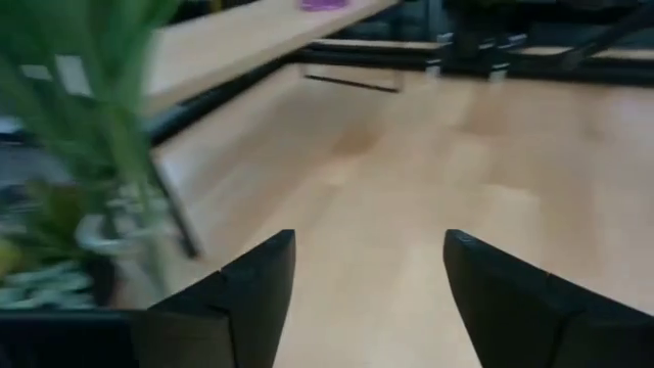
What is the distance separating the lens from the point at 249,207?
35.1cm

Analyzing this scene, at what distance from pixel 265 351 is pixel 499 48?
642 millimetres

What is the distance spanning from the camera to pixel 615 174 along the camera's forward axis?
340mm

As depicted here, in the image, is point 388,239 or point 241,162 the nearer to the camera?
point 388,239

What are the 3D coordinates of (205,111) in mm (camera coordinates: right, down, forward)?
(-208, -126, 553)

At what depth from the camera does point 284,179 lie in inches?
15.12

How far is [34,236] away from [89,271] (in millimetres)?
41

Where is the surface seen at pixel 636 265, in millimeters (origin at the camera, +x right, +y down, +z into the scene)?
(237, 60, 253)

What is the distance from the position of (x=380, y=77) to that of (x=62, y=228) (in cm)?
52.8

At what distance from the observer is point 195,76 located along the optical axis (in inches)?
9.84

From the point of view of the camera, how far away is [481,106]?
0.48m

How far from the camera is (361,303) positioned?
250 mm

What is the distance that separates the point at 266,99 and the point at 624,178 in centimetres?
49.5

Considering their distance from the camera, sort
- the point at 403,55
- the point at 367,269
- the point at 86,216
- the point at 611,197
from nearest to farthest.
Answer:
the point at 86,216, the point at 367,269, the point at 611,197, the point at 403,55

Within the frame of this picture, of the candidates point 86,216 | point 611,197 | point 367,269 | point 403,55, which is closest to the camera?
point 86,216

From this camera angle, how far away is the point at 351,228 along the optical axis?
0.31 meters

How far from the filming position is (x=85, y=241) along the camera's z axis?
21.4 centimetres

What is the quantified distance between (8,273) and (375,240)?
10.22 inches

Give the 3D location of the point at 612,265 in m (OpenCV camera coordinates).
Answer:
(0.221, 0.061, 0.255)

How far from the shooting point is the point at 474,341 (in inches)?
3.38

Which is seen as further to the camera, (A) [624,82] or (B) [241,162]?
(A) [624,82]

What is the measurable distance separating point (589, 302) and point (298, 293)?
22.3cm

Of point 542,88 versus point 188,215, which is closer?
point 188,215
